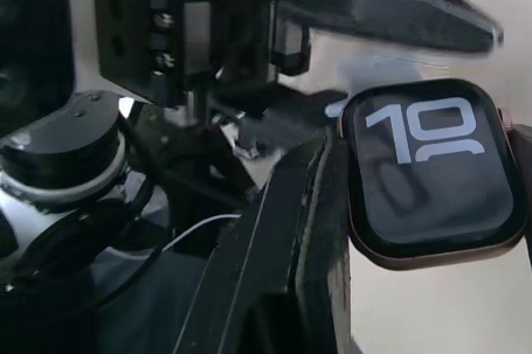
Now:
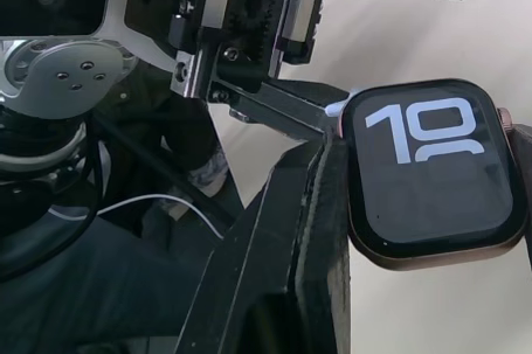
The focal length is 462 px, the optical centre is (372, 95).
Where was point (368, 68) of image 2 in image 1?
[349, 45]
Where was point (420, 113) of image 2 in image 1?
moved
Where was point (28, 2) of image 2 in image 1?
out of view
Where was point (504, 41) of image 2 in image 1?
out of view
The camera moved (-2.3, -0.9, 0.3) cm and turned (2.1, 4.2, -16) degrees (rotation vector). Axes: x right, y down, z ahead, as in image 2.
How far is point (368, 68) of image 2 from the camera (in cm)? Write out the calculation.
In image 1: (349, 45)
Lens distortion: small
With the camera's turn undone = (349, 45) rotated by (-2.1, -4.2, 16) degrees = (328, 53)
Disparity in x = 328 − 368 = -40 px
Pixels from centre = 328 − 372 = -44 px
Depth = (focal length × move right − pixels from centre × move ahead) / disparity = (462 × (-2.3) − (-44) × 0.3) / (-40) = (-1062.6 − (-13.2)) / (-40) = -1049.4 / (-40) = 26.2 cm
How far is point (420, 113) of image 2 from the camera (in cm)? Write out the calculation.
In image 1: it moved, so can't triangulate
Depth by eye ≈ 9.9 cm
